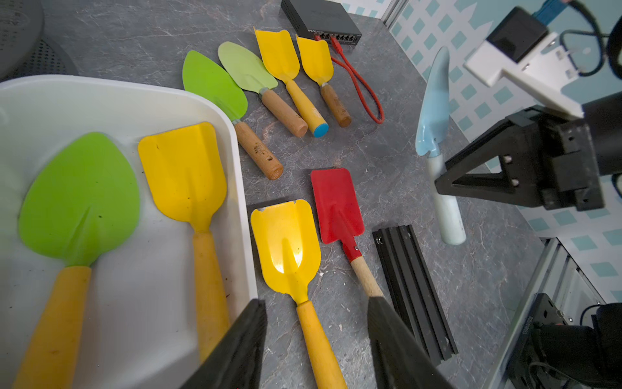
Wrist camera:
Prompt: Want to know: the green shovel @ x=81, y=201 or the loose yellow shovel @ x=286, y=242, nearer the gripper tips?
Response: loose yellow shovel

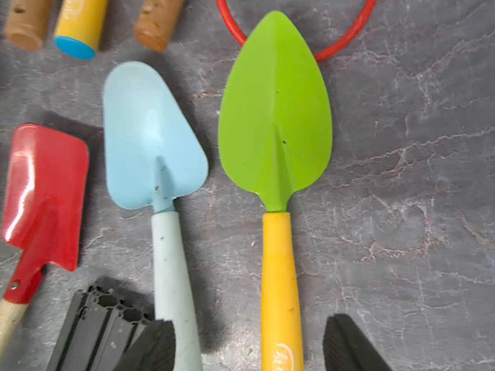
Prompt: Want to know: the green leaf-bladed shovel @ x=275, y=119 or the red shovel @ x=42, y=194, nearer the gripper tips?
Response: green leaf-bladed shovel

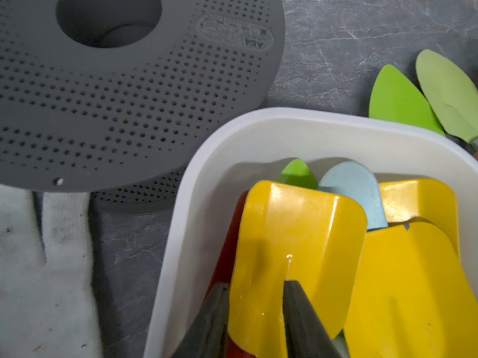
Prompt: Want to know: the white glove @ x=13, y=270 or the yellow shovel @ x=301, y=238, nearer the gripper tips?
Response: yellow shovel

